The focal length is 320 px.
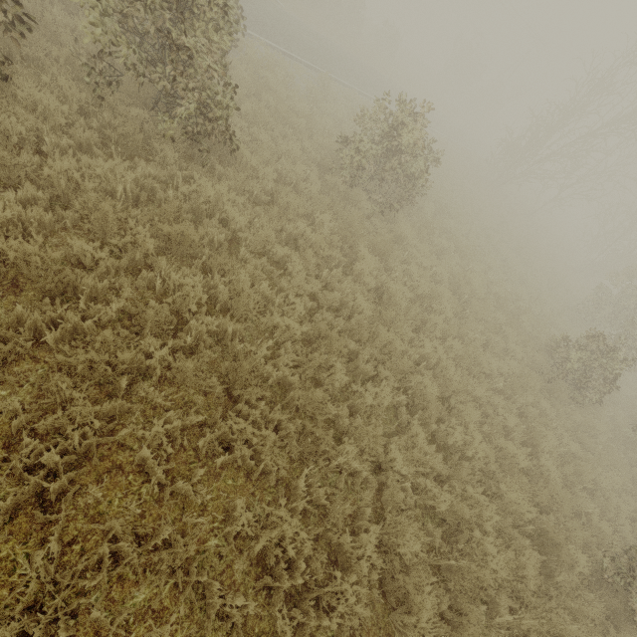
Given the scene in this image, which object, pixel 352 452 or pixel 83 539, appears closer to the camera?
pixel 83 539

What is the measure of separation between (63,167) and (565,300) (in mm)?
20470

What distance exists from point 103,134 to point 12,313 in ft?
13.6

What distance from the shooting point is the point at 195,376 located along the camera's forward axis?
3.88m

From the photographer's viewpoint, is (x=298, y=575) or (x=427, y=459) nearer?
(x=298, y=575)

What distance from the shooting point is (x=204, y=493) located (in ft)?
11.8

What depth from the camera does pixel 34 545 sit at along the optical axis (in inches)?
107

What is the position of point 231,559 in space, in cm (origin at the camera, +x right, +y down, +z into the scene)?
(-92, 256, 338)

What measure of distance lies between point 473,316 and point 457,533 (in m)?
5.99

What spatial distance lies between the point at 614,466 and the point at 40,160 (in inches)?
574

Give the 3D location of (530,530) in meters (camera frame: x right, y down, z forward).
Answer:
(3.82, 3.83, 5.75)

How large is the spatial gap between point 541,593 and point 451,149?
26.9 meters

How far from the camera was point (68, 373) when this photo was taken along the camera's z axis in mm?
3275

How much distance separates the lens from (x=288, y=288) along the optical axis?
587cm

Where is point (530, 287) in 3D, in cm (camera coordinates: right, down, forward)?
(994, -147, 1490)

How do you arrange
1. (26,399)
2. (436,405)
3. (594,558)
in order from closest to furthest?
(26,399) → (436,405) → (594,558)

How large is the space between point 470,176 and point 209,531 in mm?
24585

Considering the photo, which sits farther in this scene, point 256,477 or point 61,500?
point 256,477

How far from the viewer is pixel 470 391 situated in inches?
282

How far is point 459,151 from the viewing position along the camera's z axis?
25.7 meters

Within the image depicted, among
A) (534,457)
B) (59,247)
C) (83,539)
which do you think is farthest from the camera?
(534,457)

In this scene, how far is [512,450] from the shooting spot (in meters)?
6.31

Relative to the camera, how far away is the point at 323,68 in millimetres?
16594
